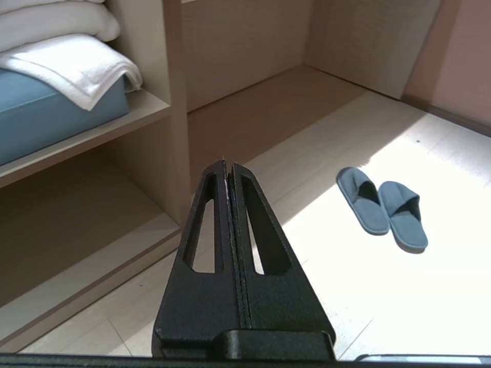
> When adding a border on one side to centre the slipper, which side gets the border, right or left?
right
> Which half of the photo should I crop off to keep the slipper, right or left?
left
